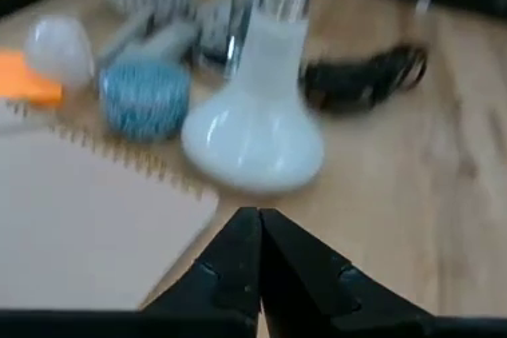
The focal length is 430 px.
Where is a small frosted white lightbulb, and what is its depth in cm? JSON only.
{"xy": [58, 44], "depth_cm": 30.8}
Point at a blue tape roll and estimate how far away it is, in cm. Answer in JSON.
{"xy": [143, 95], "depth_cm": 27.7}
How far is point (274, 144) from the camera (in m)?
0.252
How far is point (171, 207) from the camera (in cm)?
23.4
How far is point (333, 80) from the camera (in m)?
0.343
